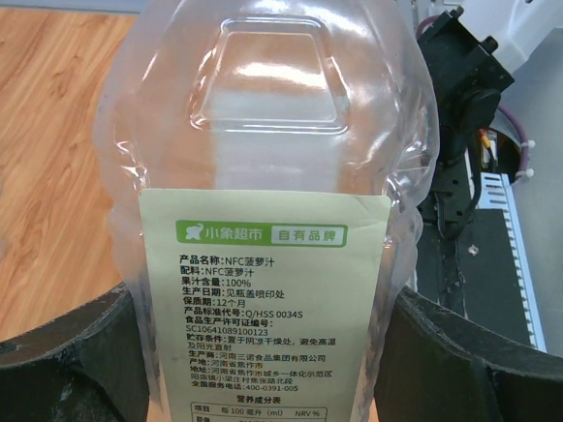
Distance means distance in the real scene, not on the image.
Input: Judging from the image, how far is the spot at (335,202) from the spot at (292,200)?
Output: 0.009 meters.
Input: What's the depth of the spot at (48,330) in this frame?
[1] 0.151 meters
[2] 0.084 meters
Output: [2]
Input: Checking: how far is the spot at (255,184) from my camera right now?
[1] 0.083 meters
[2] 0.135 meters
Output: [1]
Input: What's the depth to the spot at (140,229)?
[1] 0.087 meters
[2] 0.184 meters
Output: [1]
